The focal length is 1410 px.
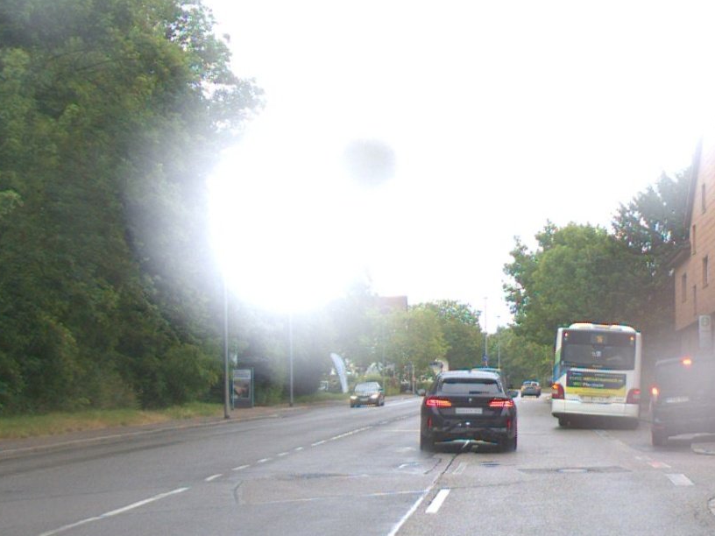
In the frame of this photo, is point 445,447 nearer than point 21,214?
Yes

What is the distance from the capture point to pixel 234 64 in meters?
72.0

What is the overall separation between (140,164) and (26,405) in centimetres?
815

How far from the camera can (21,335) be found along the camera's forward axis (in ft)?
150

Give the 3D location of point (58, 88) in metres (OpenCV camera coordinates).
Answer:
(-8.14, -4.67, 40.92)

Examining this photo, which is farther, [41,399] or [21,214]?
[41,399]

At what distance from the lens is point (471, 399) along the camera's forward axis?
2646 centimetres

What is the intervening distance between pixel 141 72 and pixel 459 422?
73.3 feet

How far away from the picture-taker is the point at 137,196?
42.7 metres

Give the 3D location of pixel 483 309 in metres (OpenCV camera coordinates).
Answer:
(2.36, 0.74, 26.58)

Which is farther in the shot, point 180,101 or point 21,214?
point 180,101

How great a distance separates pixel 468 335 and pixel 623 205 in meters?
39.9

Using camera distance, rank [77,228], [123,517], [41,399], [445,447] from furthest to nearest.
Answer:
[41,399], [77,228], [445,447], [123,517]

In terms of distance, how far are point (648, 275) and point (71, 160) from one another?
28974mm

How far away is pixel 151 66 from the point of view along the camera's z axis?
44641 mm

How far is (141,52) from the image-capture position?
146ft

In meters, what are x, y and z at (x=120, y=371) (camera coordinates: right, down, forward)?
(-10.13, 4.33, 62.88)

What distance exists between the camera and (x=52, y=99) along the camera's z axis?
4129cm

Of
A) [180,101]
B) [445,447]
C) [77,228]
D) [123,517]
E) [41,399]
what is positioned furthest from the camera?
[180,101]

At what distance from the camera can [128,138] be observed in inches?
1710

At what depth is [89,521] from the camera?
14065 millimetres

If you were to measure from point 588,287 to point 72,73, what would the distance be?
27.8m

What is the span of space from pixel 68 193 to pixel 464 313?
19.8m
